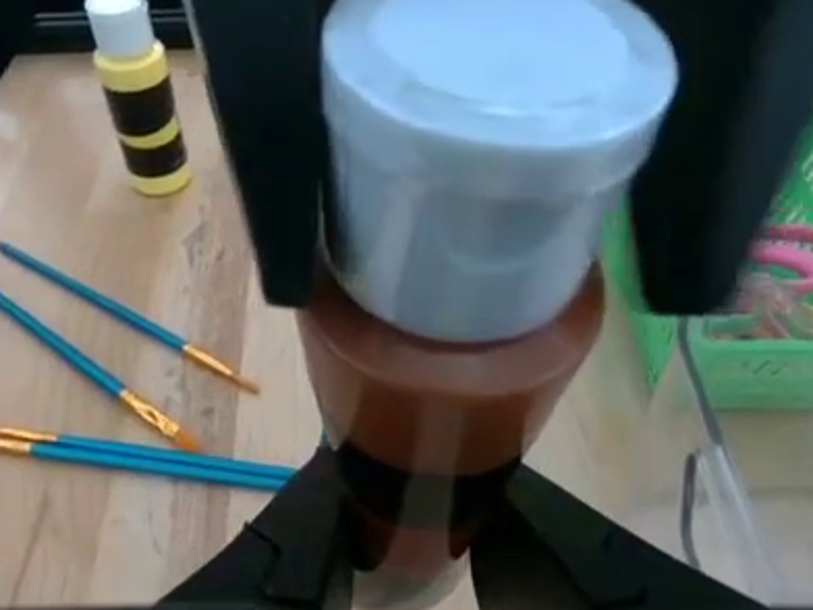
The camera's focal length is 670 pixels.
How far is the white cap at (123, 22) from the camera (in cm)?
30.6
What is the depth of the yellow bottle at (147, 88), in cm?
33.5
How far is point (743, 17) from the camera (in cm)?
6.0
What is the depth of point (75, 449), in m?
0.27
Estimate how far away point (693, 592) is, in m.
0.06
